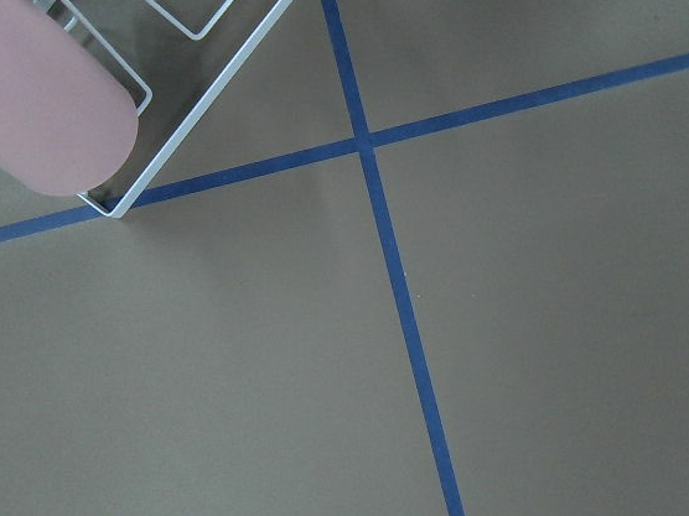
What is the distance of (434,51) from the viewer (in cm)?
38.3

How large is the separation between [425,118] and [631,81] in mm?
136

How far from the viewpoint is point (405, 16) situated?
385mm

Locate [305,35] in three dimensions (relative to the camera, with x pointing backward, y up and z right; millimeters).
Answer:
(-388, 148, -26)

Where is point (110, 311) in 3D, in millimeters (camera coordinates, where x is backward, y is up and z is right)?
(-387, -36, -155)

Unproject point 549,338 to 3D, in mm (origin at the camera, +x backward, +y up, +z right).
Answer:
(-369, -52, 133)

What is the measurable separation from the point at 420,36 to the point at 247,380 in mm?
255

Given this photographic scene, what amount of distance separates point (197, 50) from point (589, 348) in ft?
1.064

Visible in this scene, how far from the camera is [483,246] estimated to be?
1.230ft

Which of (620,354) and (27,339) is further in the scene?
(27,339)

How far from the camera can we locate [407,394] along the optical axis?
373 mm

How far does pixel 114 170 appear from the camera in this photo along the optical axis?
327 millimetres

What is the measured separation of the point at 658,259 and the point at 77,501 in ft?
1.356

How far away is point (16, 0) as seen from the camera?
0.841 ft

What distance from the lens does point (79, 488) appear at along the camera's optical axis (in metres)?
0.383

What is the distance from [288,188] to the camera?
0.384 meters

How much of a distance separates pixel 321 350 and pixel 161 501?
0.145 meters

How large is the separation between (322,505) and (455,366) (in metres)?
0.125

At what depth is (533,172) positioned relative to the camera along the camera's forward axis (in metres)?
0.375
